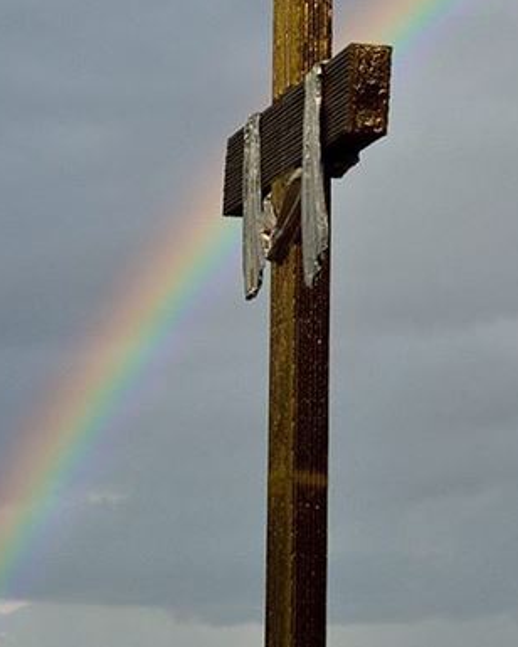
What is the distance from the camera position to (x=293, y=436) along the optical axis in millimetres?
11886

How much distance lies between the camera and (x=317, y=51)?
1273cm

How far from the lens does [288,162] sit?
12.5 metres

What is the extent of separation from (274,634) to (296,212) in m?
2.81

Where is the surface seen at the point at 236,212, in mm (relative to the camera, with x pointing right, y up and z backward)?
(-165, 811, -13491)

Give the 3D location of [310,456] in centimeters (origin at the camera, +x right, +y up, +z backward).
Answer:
(33, -86, -1187)

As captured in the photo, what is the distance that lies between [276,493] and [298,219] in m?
1.85

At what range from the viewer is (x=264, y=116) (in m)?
13.0

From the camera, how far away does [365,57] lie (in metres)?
11.6

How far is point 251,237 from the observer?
12.9 m

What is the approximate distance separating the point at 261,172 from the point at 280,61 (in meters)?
0.79

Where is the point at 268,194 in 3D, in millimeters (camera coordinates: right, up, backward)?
(65, 906, -12910)

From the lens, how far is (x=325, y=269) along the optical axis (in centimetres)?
1221

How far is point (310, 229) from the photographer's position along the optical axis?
11.9m

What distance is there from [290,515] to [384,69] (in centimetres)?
289

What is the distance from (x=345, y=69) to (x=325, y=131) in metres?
0.46

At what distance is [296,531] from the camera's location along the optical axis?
1175cm

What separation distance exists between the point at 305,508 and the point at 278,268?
1.76 m
